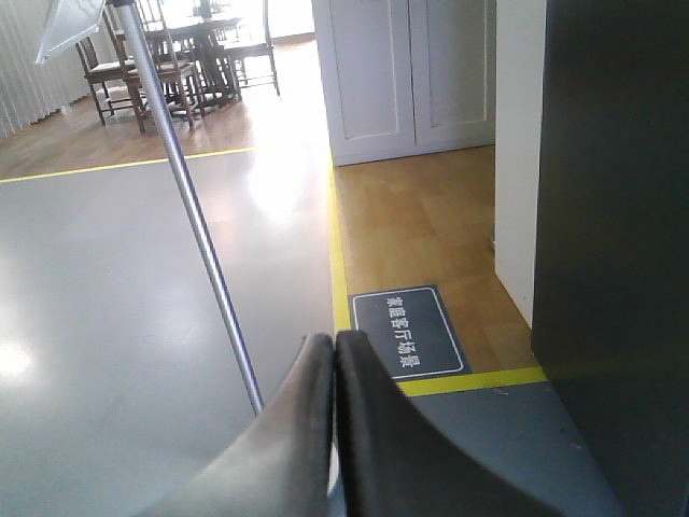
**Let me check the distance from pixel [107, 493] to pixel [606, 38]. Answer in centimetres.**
137.1 cm

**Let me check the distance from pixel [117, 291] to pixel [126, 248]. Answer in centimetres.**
38.5 cm

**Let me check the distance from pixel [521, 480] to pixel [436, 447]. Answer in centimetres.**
122.2 cm

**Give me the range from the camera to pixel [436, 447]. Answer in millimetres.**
72 mm

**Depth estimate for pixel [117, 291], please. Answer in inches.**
81.4 in

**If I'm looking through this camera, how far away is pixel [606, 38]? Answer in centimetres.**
84.6 cm

